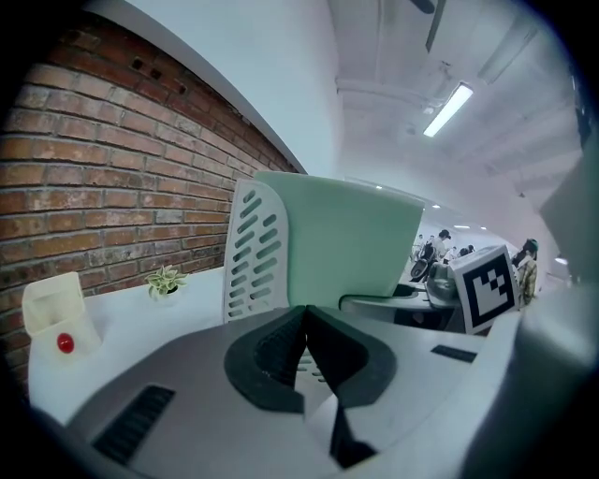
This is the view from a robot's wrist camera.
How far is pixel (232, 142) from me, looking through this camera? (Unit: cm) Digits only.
57.6
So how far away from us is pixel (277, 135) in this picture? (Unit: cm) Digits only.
68.5
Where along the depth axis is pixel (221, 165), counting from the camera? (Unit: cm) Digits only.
57.0
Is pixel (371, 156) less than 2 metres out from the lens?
no
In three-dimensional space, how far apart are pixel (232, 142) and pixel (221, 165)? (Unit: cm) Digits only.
13.2
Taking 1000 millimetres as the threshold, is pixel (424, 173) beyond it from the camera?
yes
